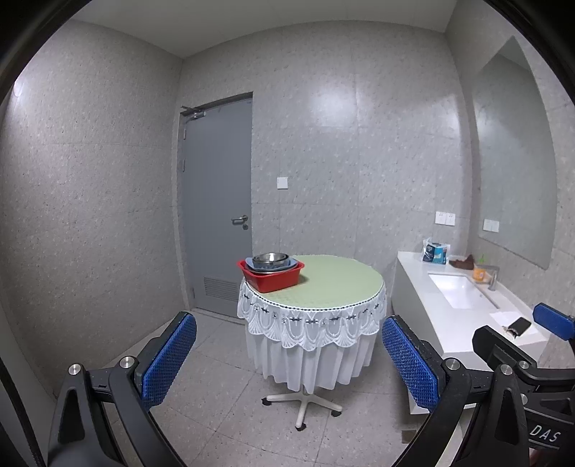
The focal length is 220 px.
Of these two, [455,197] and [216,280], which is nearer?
[455,197]

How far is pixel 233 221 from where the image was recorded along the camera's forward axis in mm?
1727

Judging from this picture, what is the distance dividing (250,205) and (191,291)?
3.685ft

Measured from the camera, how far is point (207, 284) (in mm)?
1976

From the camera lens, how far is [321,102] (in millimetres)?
1313

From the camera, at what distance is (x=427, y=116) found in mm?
1135

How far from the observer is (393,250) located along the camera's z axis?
1.448 metres

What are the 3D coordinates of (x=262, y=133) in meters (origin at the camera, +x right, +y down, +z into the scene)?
(-0.194, -0.793, 1.468)

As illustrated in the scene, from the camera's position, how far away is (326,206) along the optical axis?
149.3cm

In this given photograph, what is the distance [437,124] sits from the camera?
112.8 centimetres

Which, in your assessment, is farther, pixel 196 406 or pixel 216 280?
pixel 216 280

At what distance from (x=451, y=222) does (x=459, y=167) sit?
0.402m

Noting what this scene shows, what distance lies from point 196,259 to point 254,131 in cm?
121.9

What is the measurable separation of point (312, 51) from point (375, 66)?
0.479 m

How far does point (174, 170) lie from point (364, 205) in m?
1.651

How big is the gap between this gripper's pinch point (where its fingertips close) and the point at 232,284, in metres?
1.860

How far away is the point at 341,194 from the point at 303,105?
690 millimetres

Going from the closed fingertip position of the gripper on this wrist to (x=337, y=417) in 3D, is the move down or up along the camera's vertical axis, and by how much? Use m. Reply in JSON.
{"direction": "down", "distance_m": 0.973}

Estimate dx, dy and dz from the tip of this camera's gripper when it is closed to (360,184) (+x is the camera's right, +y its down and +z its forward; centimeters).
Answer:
(46.9, -42.3, 126.8)

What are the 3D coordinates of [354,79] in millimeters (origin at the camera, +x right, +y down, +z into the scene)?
(450, -1141, 1200)

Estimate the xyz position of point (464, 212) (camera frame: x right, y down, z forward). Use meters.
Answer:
(1.242, -0.216, 1.227)

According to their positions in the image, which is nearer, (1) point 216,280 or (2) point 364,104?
(2) point 364,104

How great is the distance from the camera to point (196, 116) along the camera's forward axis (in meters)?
1.589

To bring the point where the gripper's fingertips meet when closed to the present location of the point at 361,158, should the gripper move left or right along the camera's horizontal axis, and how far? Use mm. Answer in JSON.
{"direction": "right", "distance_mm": 475}

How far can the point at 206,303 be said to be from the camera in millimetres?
2044
